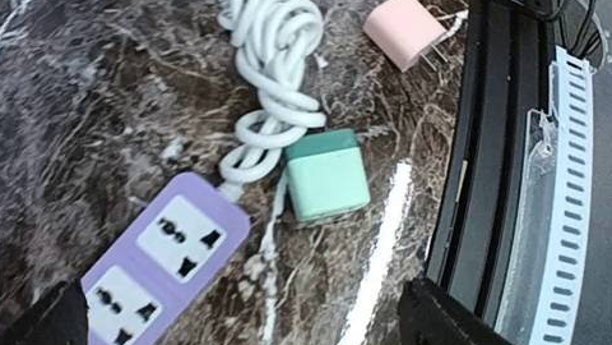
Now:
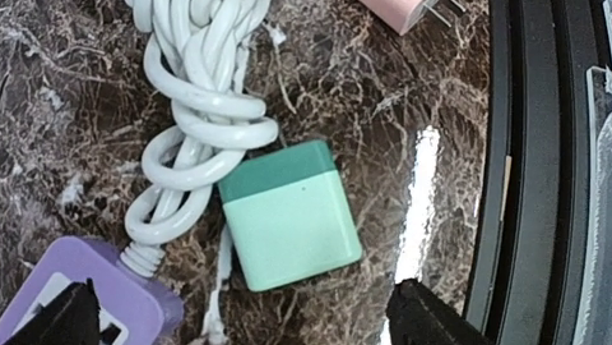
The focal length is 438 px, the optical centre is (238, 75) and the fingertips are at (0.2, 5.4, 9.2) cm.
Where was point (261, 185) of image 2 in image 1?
[313, 151]
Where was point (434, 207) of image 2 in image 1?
[413, 184]
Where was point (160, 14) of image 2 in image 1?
[255, 37]
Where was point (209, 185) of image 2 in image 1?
[281, 148]
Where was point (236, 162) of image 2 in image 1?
[300, 135]
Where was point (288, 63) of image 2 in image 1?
[327, 80]
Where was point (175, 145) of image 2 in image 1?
[257, 122]
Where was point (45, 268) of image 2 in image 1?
[169, 192]
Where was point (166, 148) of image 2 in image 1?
[251, 123]
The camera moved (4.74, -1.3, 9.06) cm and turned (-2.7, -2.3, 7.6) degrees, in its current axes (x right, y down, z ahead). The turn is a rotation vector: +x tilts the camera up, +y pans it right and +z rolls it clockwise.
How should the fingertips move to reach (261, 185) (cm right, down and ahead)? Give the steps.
Same point in image 1: (313, 151)
Lens distortion: small
Corrected for the turn = (313, 151) rotated by (2.7, 2.3, -7.6) degrees = (339, 119)
Shift in x = 339 − 261 = 78 px
Pixels from centre = 339 − 238 = 101 px
Depth = (focal length × move right − pixels from centre × move ahead) ÷ shift = (438 × 4.74 − 101 × 9.06) ÷ 78 = (2076.12 − 915.06) ÷ 78 = 1161.06 ÷ 78 = 14.9 cm
Right of the camera = (x − centre x) × depth ÷ focal length = (261 − 238) × 14.9 ÷ 438 = 0.8 cm
Down from the camera = (y − centre y) × depth ÷ focal length = (185 − 75) × 14.9 ÷ 438 = 3.7 cm
From the fingertips = (right, down, depth) − fingertips = (0.8, 3.7, 14.9) − (0.2, 5.4, 9.2) = (0.6, -1.7, 5.7) cm
Between the fingers? no
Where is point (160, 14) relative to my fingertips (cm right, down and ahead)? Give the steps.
Same point in image 1: (255, 37)
Lens distortion: small
Corrected for the turn = (255, 37) rotated by (2.7, 2.3, -7.6) degrees = (266, 13)
Shift in x = 266 − 160 = 106 px
Pixels from centre = 266 − 238 = 28 px
Depth = (focal length × move right − pixels from centre × move ahead) ÷ shift = (438 × 4.74 − 28 × 9.06) ÷ 106 = (2076.12 − 253.68) ÷ 106 = 1822.44 ÷ 106 = 17.2 cm
Right of the camera = (x − centre x) × depth ÷ focal length = (160 − 238) × 17.2 ÷ 438 = -3.1 cm
Down from the camera = (y − centre y) × depth ÷ focal length = (14 − 75) × 17.2 ÷ 438 = -2.4 cm
From the fingertips = (right, down, depth) − fingertips = (-3.1, -2.4, 17.2) − (0.2, 5.4, 9.2) = (-3.3, -7.8, 8.0) cm
Between the fingers? no
